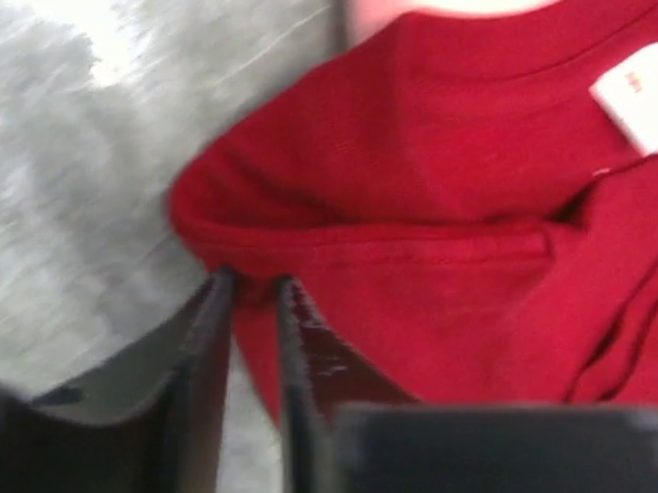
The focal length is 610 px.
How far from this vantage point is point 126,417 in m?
0.060

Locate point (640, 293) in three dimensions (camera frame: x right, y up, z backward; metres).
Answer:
(0.102, -0.015, -0.210)

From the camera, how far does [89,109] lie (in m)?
0.139

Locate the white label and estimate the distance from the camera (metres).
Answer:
[649, 97], 0.175 metres

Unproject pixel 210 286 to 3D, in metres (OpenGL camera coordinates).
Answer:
(-0.026, -0.009, -0.130)

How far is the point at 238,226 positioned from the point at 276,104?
0.106 feet

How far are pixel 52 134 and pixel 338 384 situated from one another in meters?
0.096

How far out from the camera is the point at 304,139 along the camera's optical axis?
0.474 ft

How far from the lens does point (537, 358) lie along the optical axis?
0.200 m

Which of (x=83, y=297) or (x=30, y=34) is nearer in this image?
(x=30, y=34)

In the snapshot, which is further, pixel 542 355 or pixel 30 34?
pixel 542 355

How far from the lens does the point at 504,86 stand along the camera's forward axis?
0.155 metres

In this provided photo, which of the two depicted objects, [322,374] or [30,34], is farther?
[30,34]

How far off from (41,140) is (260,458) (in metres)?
0.113

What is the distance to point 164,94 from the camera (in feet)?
0.479

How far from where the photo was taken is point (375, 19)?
147mm

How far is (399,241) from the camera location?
0.159m

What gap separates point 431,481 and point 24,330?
13.9cm
